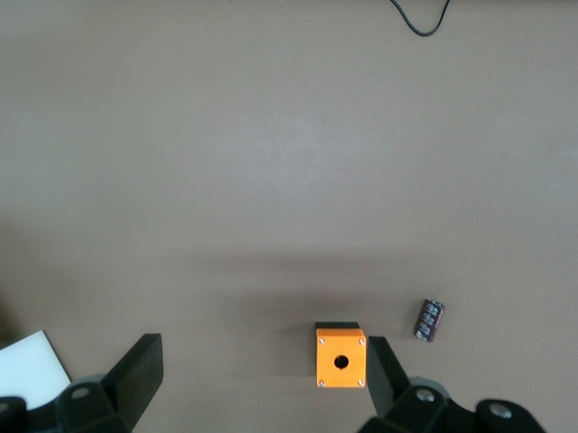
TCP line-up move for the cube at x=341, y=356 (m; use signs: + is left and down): [-0.091, 0.198]
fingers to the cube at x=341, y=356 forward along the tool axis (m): 0.355
